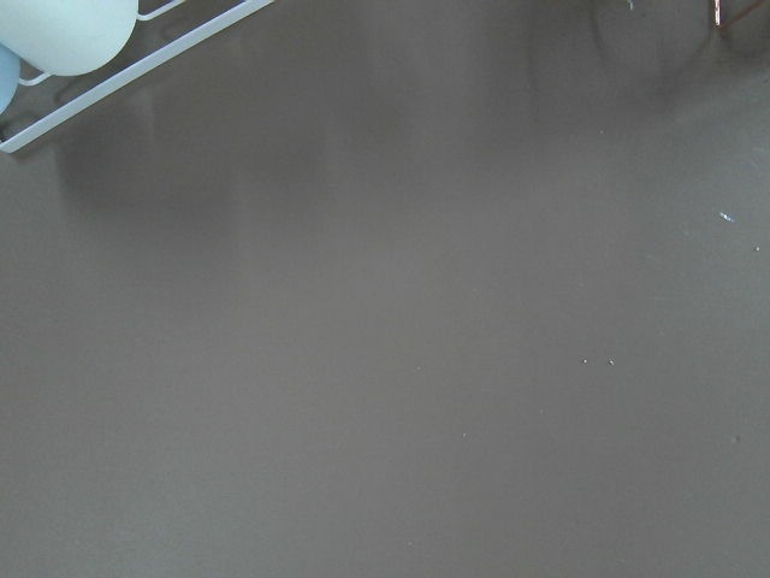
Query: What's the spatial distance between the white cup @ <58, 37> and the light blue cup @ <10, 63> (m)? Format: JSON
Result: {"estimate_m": 0.050}
